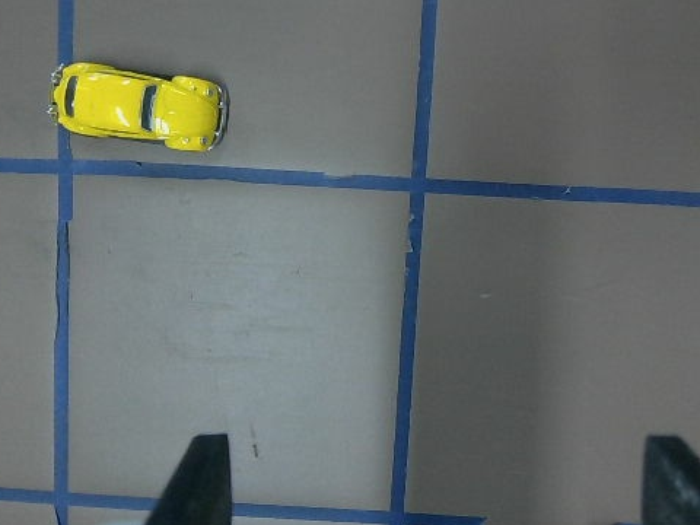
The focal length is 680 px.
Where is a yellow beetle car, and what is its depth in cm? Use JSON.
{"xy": [98, 98], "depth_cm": 42.2}
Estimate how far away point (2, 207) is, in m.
0.465
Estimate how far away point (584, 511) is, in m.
0.484
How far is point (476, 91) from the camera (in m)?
0.455
